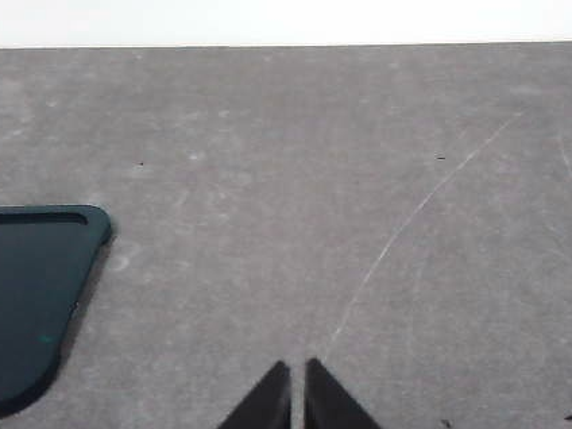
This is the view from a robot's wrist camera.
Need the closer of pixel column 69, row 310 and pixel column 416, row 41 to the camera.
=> Pixel column 69, row 310
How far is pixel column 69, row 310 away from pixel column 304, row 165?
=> 21.1 cm
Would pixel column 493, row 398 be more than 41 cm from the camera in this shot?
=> Nope
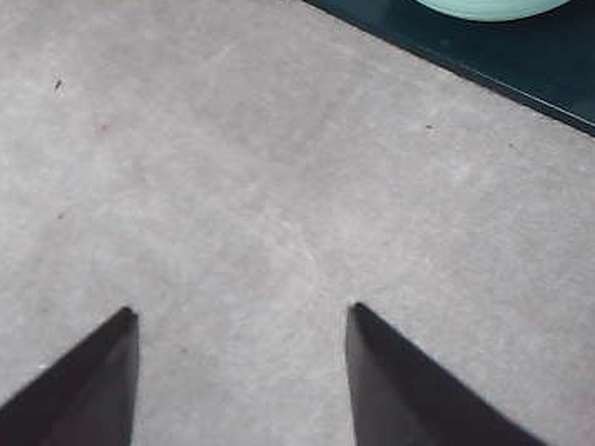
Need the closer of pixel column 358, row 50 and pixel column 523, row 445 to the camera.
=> Pixel column 523, row 445
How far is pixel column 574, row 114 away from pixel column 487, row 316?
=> 9.0 cm
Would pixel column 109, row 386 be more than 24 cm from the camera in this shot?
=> Nope
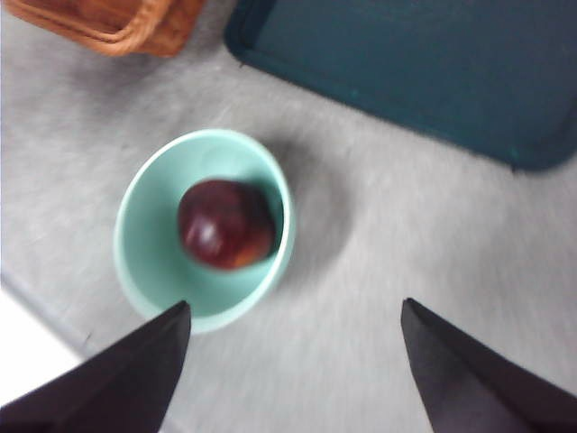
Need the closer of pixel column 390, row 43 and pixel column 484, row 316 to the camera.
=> Pixel column 484, row 316
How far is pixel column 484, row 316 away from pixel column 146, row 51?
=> 32.0 cm
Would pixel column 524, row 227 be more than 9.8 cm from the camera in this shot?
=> Yep
